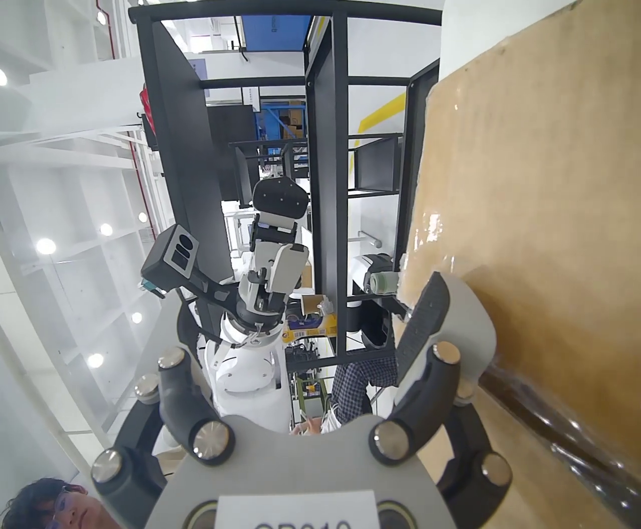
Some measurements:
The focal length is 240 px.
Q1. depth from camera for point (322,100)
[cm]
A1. 57.6cm.

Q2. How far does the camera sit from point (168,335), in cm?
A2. 8.8cm.

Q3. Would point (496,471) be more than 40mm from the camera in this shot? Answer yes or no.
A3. Yes.

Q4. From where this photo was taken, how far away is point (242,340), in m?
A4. 0.278m.

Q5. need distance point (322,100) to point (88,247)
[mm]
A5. 4189mm.

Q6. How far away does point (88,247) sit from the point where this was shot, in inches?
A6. 129.6in.

